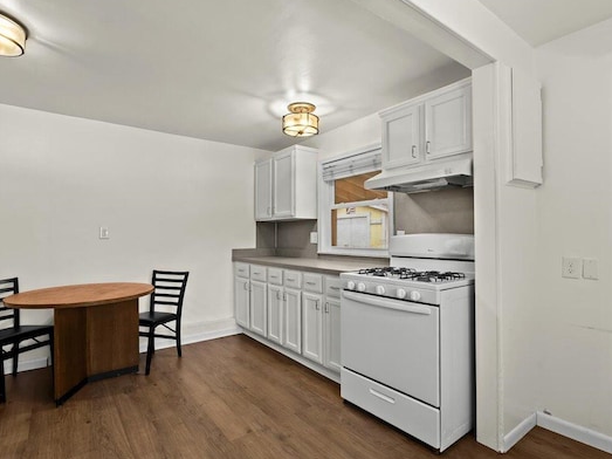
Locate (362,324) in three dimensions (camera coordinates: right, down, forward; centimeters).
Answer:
(38, 64, 235)

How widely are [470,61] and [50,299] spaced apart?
323cm

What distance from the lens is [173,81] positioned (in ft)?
8.93

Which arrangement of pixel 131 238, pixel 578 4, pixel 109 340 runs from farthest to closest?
pixel 131 238 → pixel 109 340 → pixel 578 4

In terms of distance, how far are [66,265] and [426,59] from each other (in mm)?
3613

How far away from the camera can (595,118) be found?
2.00m

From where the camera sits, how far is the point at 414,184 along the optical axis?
101 inches

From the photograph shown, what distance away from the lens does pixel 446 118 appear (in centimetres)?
233

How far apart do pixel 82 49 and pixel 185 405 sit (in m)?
2.50

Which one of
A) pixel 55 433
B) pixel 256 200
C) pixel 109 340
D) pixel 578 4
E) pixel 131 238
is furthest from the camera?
pixel 256 200

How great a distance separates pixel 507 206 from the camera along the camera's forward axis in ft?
6.61

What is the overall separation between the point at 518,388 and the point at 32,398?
3417mm

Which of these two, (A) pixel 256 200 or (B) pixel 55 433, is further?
(A) pixel 256 200

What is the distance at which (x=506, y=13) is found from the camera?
192cm

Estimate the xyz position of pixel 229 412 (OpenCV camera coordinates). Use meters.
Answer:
(-0.53, 1.27, 2.42)

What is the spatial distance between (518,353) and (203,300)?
3258mm

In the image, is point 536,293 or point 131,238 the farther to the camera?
point 131,238

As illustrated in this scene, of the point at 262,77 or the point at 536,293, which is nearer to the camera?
the point at 536,293

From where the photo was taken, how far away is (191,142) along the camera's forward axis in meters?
4.17

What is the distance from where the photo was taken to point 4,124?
3.17 metres

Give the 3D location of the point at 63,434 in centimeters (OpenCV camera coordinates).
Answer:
(-150, 127, 217)

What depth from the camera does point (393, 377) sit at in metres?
2.14

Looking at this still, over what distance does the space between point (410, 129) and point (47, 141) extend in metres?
3.31
